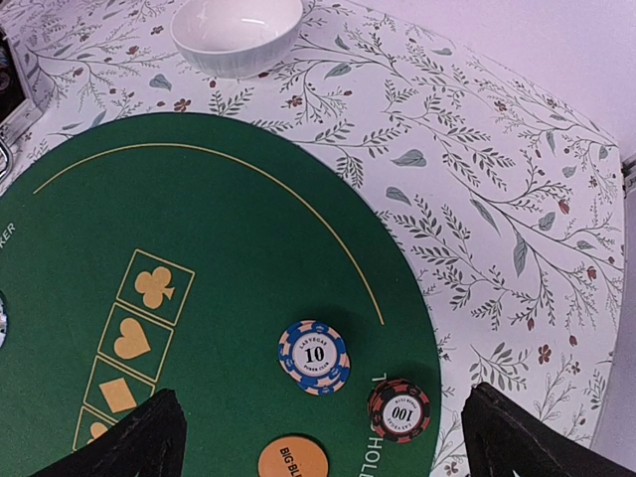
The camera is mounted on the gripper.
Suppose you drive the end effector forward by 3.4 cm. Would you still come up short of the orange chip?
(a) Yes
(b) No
a
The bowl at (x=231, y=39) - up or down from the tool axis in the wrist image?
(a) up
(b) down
a
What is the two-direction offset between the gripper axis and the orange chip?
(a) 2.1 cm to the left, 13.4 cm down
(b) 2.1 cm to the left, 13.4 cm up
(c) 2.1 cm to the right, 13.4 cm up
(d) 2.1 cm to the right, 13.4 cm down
a
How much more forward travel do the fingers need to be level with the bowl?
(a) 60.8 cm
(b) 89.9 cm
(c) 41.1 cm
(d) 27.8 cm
d
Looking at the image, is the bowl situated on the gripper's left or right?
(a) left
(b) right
a
